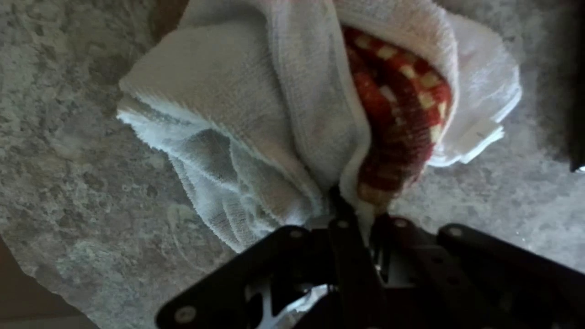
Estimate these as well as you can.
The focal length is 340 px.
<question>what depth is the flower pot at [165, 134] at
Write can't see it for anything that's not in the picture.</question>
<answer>can't see it</answer>
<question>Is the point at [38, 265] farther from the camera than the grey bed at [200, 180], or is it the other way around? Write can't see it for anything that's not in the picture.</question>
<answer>can't see it</answer>
<question>How much extra distance from the camera does the stone-look tabletop at [91, 183] have compared with the point at [409, 162]? Write can't see it for anything that's not in the picture.</question>
<answer>around 10.8 cm</answer>
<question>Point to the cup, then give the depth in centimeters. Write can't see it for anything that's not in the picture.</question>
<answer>can't see it</answer>
